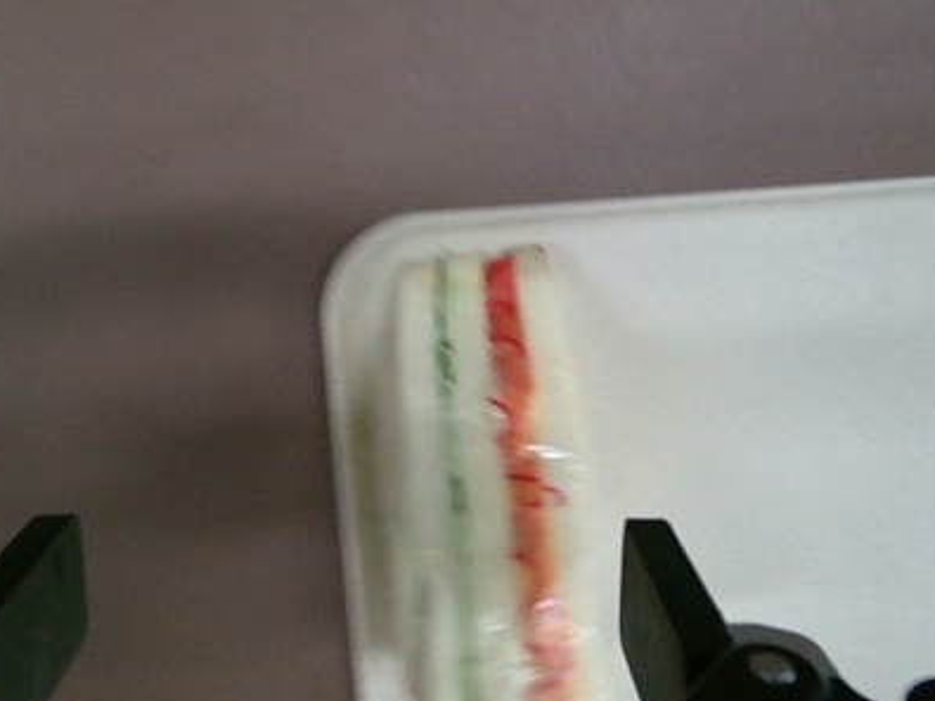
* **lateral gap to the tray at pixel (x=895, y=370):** 17.4 cm right
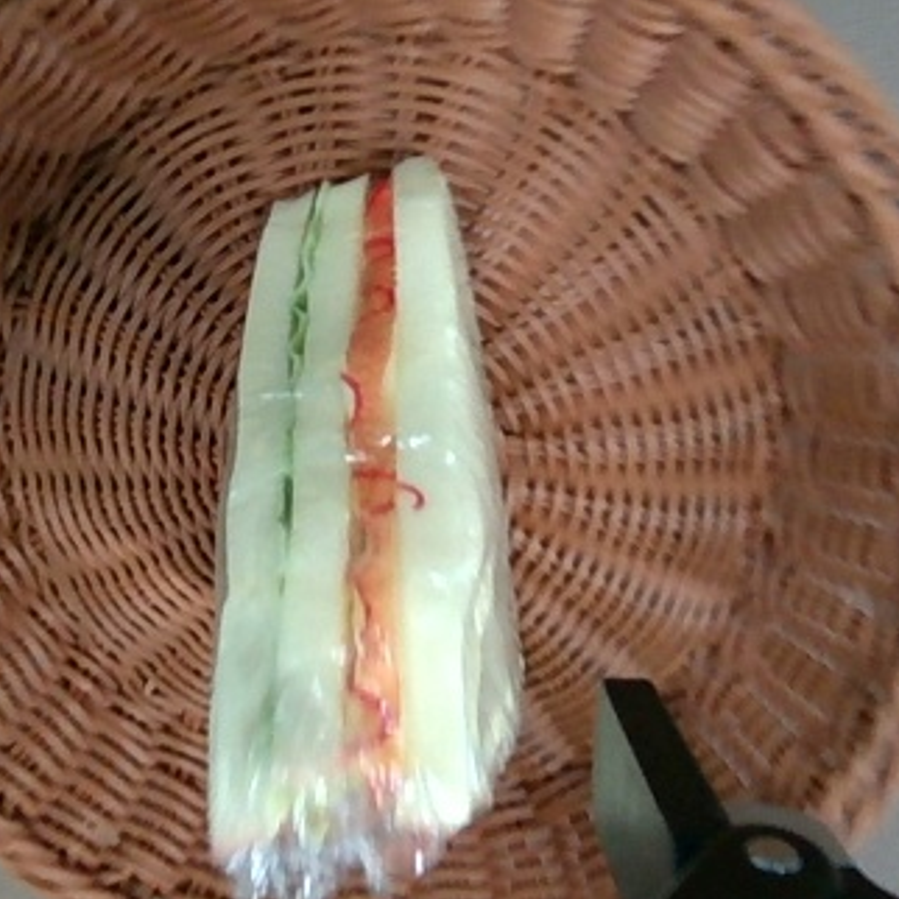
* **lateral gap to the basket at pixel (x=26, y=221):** 7.9 cm left
